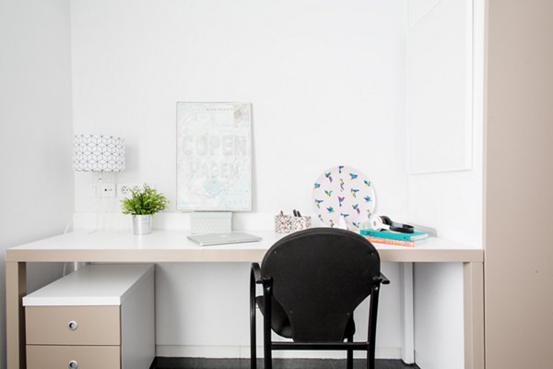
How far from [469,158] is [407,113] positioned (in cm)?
62

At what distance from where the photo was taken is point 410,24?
1846mm

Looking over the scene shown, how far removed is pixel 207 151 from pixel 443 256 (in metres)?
1.33

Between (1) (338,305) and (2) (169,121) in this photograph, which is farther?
(2) (169,121)

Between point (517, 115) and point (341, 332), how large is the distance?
1.06 metres

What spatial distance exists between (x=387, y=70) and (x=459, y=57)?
0.57 m

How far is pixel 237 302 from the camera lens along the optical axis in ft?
6.37

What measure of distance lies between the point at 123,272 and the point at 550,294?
1.91 metres

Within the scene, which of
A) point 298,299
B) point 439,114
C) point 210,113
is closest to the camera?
point 298,299

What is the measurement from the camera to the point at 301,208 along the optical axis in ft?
6.40

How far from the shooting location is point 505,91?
4.11 feet

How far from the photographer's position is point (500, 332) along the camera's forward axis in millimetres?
1277

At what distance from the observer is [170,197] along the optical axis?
6.33ft

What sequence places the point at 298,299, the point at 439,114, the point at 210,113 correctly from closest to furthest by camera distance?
the point at 298,299, the point at 439,114, the point at 210,113

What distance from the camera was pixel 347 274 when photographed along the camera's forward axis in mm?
1095

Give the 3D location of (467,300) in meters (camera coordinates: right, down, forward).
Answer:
(0.77, 0.47, 1.31)

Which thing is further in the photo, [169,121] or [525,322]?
[169,121]

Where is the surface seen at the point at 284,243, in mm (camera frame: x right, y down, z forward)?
(26, 192, 1063)

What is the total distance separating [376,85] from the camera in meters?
1.94

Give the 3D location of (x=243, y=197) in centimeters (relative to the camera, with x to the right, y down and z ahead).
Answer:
(-19, 8, 190)

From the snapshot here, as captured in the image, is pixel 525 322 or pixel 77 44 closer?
pixel 525 322

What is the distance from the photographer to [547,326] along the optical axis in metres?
1.27

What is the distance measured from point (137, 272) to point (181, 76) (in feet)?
3.73
